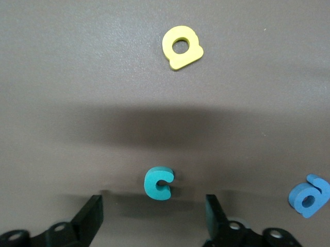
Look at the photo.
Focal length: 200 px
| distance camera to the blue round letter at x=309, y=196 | 164 millimetres |
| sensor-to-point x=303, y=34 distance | 142 millimetres |
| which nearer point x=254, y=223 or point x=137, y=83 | point x=137, y=83 |
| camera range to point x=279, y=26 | 140 millimetres |
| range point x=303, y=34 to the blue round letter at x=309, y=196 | 127 millimetres |
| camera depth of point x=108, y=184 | 158 millimetres |
